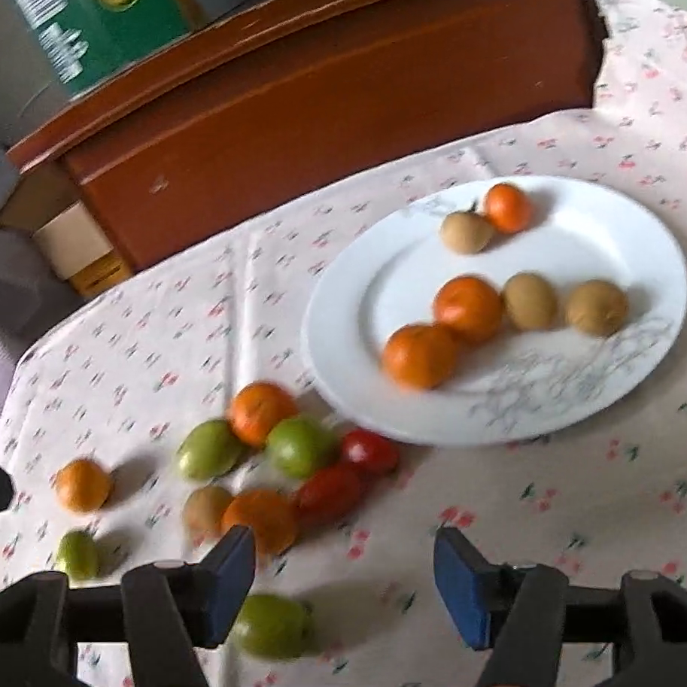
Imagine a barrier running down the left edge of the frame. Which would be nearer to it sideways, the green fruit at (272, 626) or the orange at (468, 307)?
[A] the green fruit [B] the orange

[A]

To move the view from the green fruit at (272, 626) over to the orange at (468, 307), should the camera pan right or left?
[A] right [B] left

[A]

